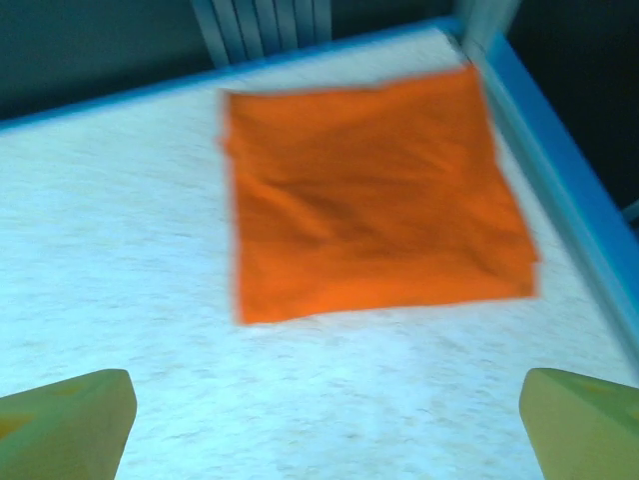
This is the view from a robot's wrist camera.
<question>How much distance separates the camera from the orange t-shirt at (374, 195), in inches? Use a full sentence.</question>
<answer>Seen from the camera, the orange t-shirt at (374, 195) lies at a depth of 12.2 in.</answer>
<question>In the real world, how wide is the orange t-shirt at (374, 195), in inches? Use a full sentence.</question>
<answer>The span of the orange t-shirt at (374, 195) from edge to edge is 8.8 in.</answer>
